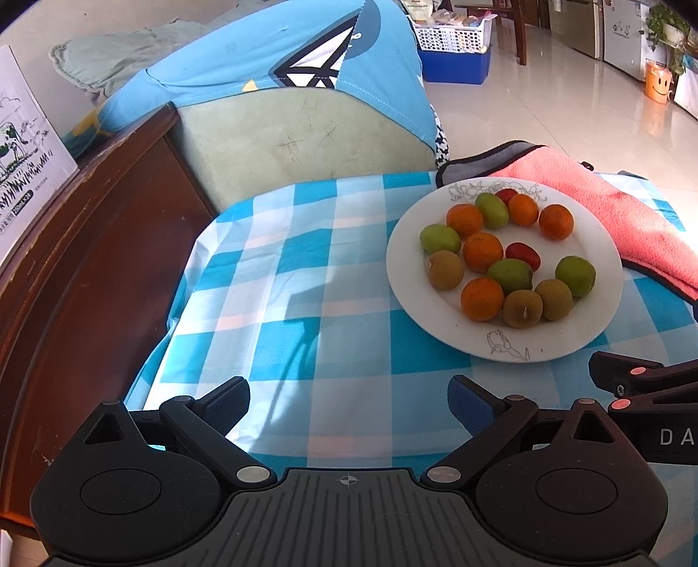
### Please determine how far apart point 197,56 and point 180,215 are.
A: 113 millimetres B: 199 millimetres
B

### What's the z-distance of point 446,330 from the camera?
A: 216 millimetres B: 358 millimetres C: 130 millimetres
A

### I'd like the distance from the camera to point 197,56.
A: 539 millimetres B: 1112 millimetres C: 2294 millimetres D: 261 millimetres
D

### From the camera, how far is point 308,381?
A: 68 millimetres B: 433 millimetres C: 126 millimetres D: 234 millimetres
D

### Tell me how far it is between point 308,381 and point 545,375.
A: 92 millimetres B: 169 millimetres C: 308 millimetres
B

### depth of point 253,442
A: 213 millimetres B: 121 millimetres
A

